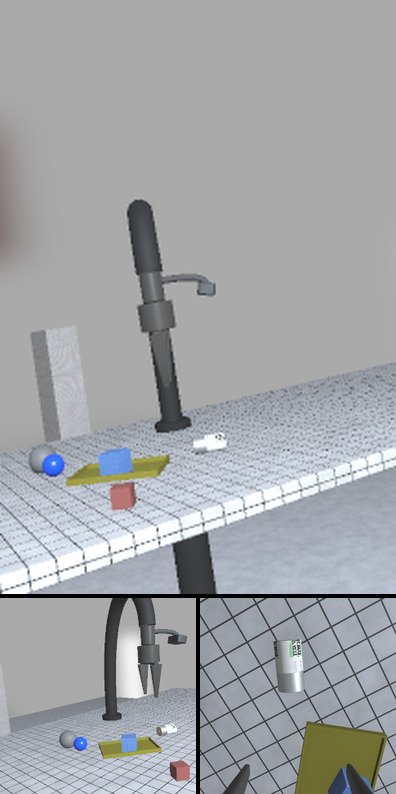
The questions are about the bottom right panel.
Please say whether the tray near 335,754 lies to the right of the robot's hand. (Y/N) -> Y
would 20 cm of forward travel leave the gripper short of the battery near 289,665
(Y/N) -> N
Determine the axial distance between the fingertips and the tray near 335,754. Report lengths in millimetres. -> Around 139 mm
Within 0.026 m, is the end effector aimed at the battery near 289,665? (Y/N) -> N
